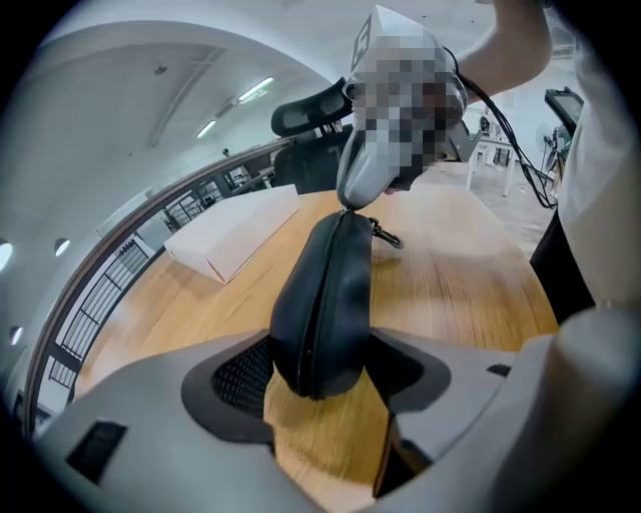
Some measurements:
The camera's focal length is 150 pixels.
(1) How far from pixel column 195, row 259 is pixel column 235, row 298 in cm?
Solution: 10 centimetres.
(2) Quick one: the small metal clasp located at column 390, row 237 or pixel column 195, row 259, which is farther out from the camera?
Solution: Pixel column 195, row 259.
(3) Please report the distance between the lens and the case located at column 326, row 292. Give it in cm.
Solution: 10 centimetres.
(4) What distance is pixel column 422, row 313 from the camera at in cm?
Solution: 11 centimetres.
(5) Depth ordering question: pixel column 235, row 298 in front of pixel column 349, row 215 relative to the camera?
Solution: No.
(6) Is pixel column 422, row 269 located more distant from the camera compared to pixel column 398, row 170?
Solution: Yes.
